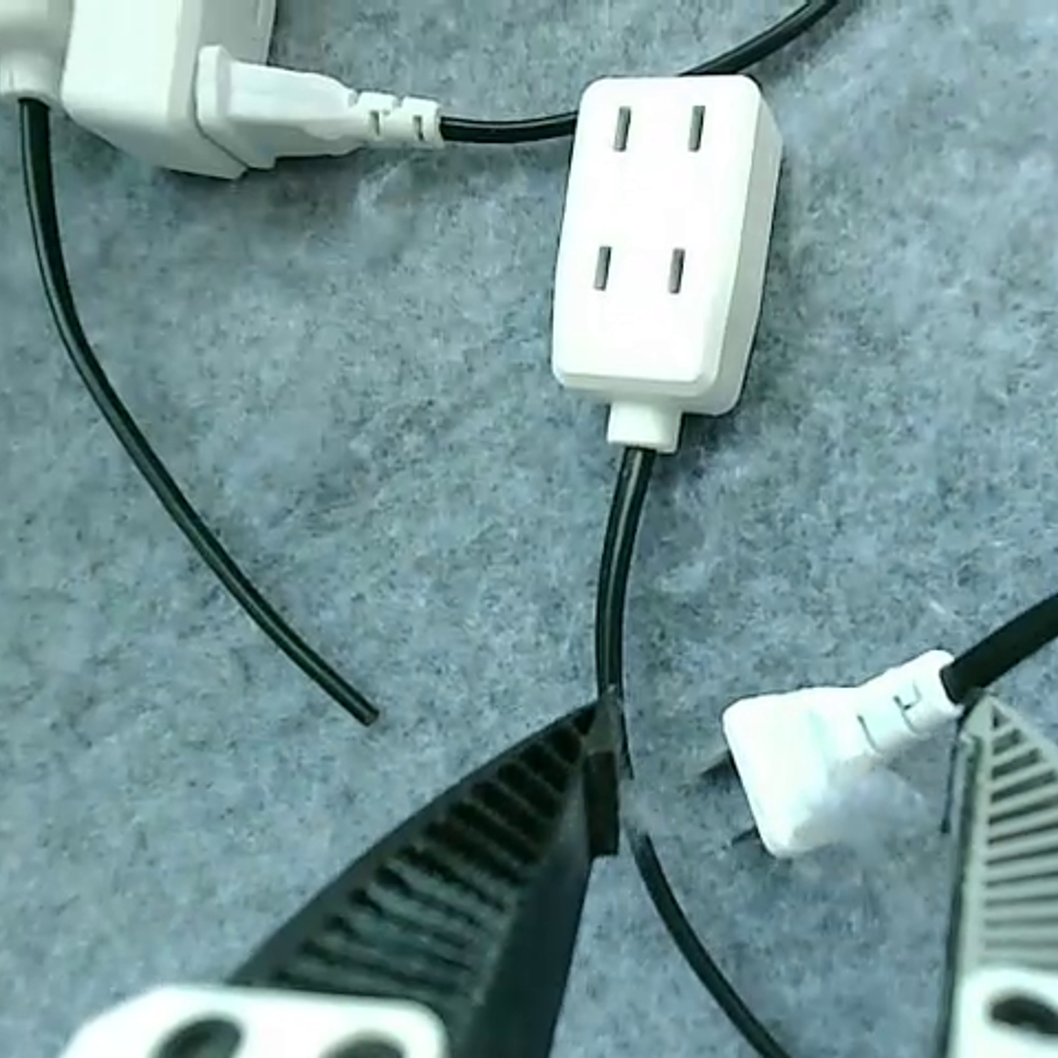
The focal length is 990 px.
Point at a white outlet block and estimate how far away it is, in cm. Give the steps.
Location: (662, 232)
Endpoints: (635, 446), (688, 73)
Size in pixels = √((688 − 635)² + (446 − 73)²) = 377 px
Actual size ≈ 6.2 cm
Depth = focal length × actual size ÷ size in pixels = 990 × 6.2 ÷ 377 = 16.3 cm
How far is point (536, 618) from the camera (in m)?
0.195
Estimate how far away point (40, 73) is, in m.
0.190
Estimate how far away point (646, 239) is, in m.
0.167
